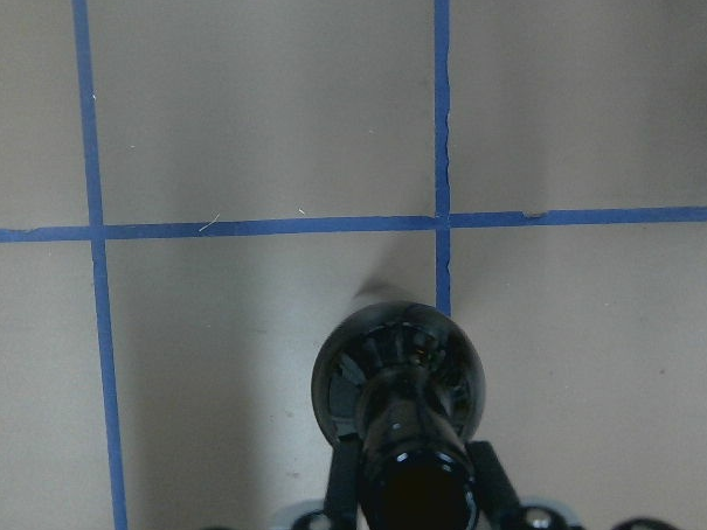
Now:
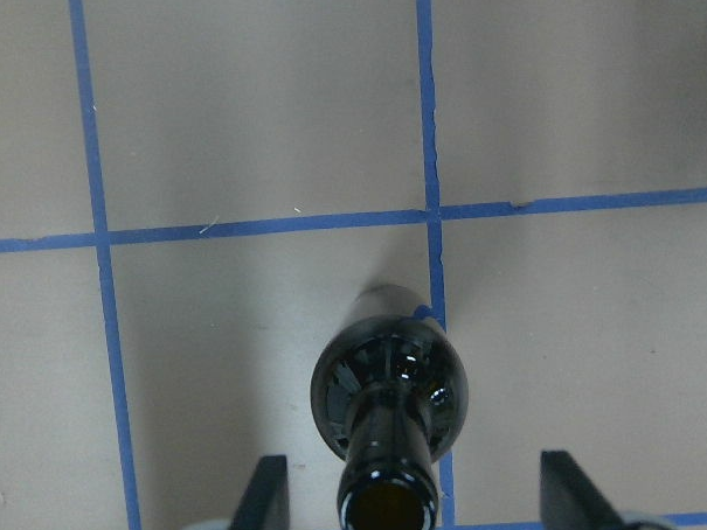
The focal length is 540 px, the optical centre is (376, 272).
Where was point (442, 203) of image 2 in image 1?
[452, 210]
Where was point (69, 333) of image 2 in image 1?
[60, 329]
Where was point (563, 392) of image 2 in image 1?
[568, 410]
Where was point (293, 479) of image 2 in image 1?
[287, 487]
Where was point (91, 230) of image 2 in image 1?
[86, 223]
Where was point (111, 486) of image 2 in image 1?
[98, 487]
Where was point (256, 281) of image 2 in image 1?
[256, 283]
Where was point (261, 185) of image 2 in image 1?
[264, 183]
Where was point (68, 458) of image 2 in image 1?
[54, 457]
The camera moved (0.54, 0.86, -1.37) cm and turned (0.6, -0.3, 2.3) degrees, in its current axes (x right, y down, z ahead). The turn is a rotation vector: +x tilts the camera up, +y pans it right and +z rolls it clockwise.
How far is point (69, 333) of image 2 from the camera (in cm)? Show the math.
Same point in image 1: (60, 329)
Lens distortion: small
With the camera's turn undone = (60, 329) rotated by (-0.6, 0.3, -2.3) degrees = (66, 347)
Disparity in y = 347 - 333 = 14 px
Pixels from centre = 347 - 272 = 75 px
Depth = (focal length * move down - pixels from centre * move ahead) / disparity = (540 * 0.86 - 75 * (-1.37)) / 14 = (464.4 - (-102.75)) / 14 = 567.15 / 14 = 40.5 cm
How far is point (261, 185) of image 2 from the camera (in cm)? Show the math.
Same point in image 1: (264, 183)
Lens distortion: small
With the camera's turn undone = (264, 183) rotated by (-0.6, 0.3, -2.3) degrees = (264, 193)
Disparity in y = 193 - 185 = 8 px, too small to triangulate
Estimated depth ~ 38.7 cm
